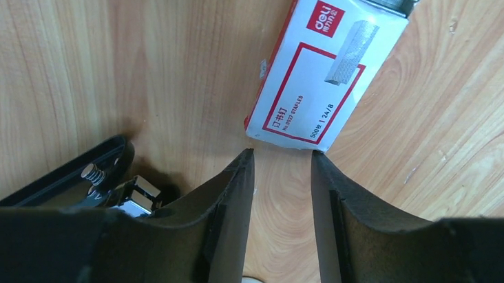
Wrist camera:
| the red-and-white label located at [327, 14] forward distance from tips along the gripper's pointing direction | 1 centimetre. |
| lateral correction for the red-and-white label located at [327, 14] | Right. |
